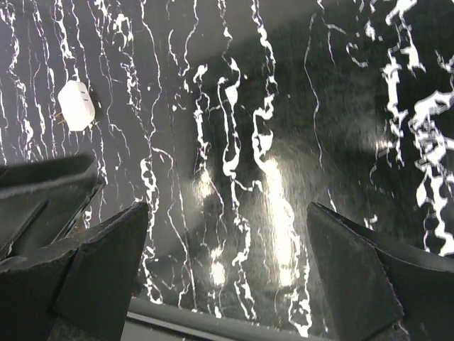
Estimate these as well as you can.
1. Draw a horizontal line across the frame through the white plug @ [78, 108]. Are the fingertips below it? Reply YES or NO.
YES.
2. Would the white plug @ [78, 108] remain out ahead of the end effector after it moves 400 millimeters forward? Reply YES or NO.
NO.
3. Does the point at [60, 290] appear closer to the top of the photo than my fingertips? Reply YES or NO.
NO.
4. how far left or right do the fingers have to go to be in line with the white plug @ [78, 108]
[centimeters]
Left by 21.8 centimeters.
